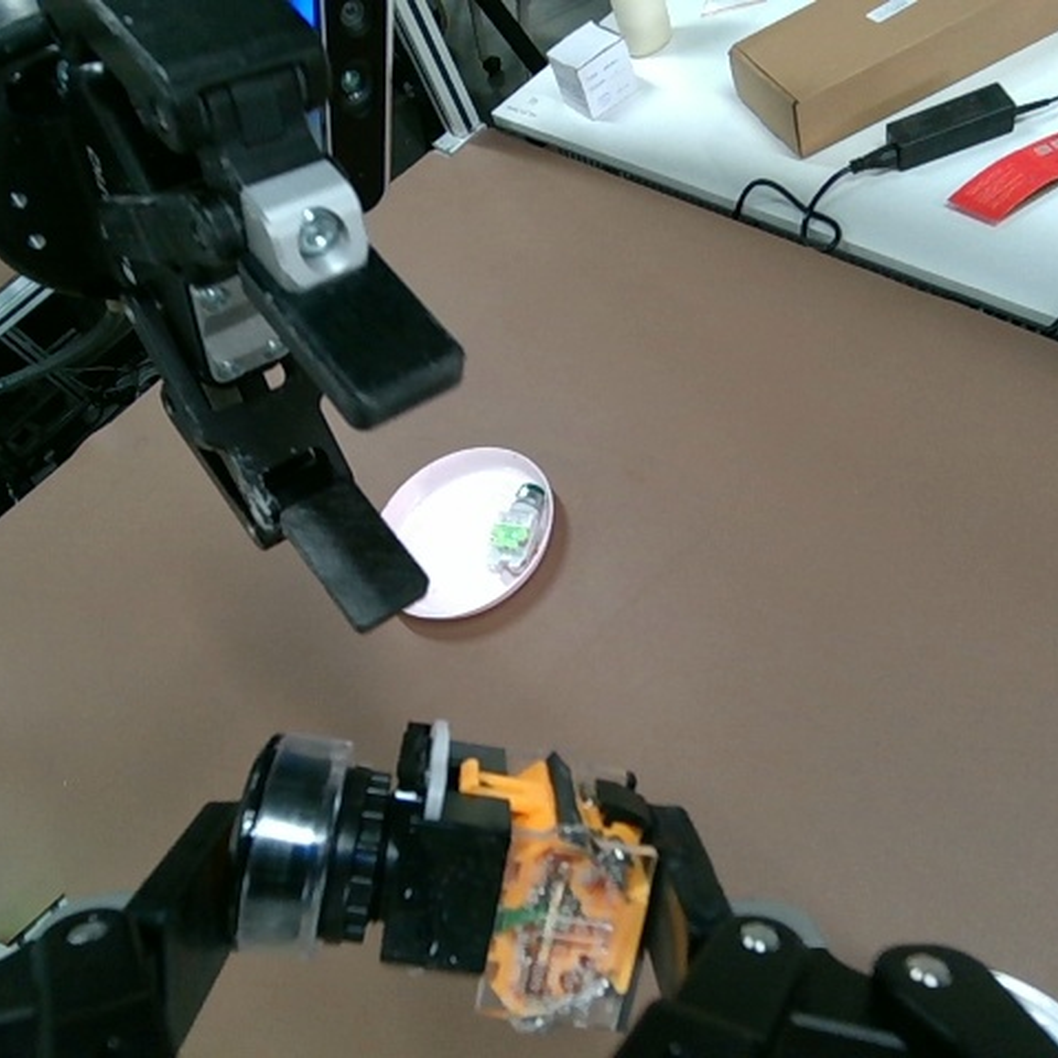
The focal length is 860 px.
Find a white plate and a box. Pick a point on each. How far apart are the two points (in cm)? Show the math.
White plate: at (446, 508), depth ≈ 83.0 cm
Box: at (594, 67), depth ≈ 107.3 cm
Offset in the image plane ≈ 59.0 cm
Depth offset = 107.3 - 83.0 = 24.3 cm
Total distance = sqrt(offset in the image plane^2 + depth offset^2) = sqrt(59.0^2 + 24.3^2) = 63.8 cm
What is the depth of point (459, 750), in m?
0.15
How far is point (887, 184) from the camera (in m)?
0.84
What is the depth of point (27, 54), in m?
0.20
